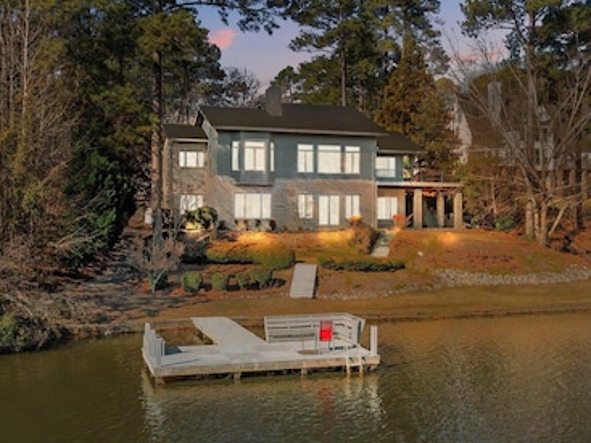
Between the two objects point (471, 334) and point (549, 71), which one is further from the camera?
point (549, 71)

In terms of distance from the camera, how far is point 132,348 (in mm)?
23980

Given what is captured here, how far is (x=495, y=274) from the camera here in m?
36.9

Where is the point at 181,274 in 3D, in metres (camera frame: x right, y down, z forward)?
(-5.96, 2.78, 34.93)

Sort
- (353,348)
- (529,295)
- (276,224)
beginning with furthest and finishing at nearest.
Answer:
(276,224) → (529,295) → (353,348)

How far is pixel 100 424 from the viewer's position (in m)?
15.8

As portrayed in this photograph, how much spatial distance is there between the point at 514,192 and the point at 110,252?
90.9 feet

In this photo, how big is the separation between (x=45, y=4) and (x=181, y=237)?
14.7m

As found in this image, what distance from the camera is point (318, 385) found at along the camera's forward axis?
19436 mm

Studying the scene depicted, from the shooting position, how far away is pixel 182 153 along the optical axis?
4460 centimetres

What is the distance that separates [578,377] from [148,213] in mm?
35604

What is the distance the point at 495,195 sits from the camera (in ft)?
156

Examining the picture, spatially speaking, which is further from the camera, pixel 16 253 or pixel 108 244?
pixel 108 244

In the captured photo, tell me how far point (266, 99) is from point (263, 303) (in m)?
19.6

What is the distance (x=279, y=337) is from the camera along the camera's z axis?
22479 millimetres

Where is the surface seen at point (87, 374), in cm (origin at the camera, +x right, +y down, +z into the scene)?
(-635, 468, 2045)

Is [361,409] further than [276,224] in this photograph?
No

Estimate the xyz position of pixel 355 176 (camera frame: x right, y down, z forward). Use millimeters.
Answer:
(4046, -3050, 45271)

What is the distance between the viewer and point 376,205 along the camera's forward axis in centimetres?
4573

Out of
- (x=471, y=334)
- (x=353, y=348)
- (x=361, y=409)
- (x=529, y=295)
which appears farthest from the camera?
(x=529, y=295)

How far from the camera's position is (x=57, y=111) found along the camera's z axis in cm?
3134

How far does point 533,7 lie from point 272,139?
769 inches

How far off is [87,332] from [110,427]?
36.9ft
